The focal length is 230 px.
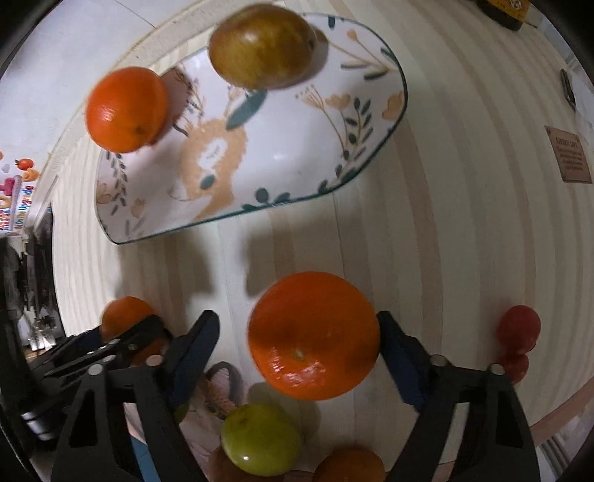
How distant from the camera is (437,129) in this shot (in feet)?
0.354

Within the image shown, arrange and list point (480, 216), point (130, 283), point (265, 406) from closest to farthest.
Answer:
point (480, 216)
point (265, 406)
point (130, 283)

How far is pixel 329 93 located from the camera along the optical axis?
0.117 meters

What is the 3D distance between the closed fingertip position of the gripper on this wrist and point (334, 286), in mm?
46

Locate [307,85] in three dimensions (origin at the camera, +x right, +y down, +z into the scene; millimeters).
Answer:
(8, -109, 121)

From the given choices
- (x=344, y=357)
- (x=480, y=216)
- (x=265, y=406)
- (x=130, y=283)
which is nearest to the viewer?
(x=344, y=357)

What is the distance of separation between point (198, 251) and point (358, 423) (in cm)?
17.1

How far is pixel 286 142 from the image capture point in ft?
0.415

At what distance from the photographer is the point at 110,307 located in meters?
0.143

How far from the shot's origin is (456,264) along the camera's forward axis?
0.109 m

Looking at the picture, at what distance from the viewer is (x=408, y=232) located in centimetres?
11.7

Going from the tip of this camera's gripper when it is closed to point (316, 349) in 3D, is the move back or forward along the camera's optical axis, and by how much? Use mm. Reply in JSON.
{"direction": "back", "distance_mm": 48}

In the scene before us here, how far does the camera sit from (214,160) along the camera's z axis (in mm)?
142

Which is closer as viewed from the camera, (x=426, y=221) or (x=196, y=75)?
(x=426, y=221)

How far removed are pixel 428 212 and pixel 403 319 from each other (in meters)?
0.063

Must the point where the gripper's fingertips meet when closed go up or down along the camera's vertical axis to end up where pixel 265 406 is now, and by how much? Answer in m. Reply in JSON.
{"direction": "down", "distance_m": 0.072}

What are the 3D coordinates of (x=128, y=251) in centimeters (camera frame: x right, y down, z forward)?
(-16.5, -0.1, 18.4)

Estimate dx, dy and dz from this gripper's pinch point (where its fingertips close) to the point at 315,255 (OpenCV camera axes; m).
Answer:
(0.010, -0.035, 0.003)

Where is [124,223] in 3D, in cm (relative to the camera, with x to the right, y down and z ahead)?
(-15.1, -2.6, 16.1)

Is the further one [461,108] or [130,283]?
[130,283]

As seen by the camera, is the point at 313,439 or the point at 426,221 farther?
the point at 313,439

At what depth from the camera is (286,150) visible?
0.126 meters

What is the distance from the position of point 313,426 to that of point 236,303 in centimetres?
11.2

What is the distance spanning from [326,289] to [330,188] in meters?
0.045

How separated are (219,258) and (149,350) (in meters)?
0.096

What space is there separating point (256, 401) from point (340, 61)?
25.1cm

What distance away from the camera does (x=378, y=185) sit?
0.121m
